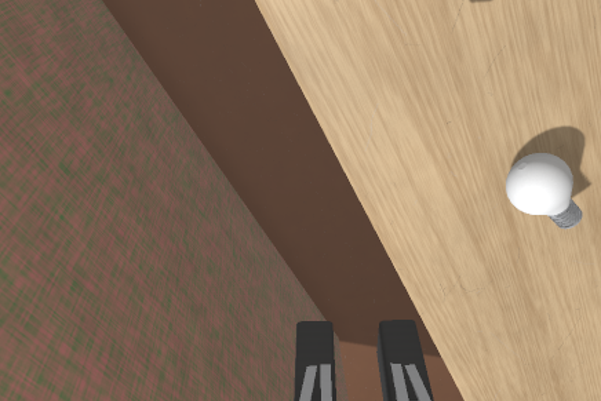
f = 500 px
the bulb near (543, 189) L-R distance from jaws: 0.10 m to the right
the bulb near (543, 189) forward offset from the gripper tips along the gripper's pointing direction: 0.11 m
lateral correction for the surface at (415, 94): 0.04 m to the right
the surface at (372, 72) separation from fingertips: 0.14 m
forward reach from the fingertips to the surface at (415, 94): 0.14 m
